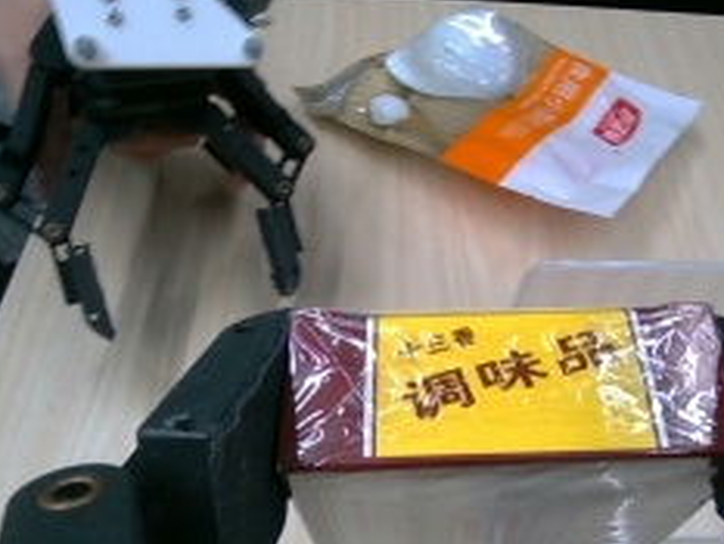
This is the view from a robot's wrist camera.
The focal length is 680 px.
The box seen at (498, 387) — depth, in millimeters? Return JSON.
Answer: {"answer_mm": 81}
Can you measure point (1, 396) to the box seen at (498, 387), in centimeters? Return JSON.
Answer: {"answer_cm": 28}
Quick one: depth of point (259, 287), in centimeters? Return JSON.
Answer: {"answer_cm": 34}
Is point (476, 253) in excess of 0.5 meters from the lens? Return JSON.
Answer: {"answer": false}
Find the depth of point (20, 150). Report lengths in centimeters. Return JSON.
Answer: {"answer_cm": 27}
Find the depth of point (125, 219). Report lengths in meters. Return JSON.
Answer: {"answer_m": 0.37}
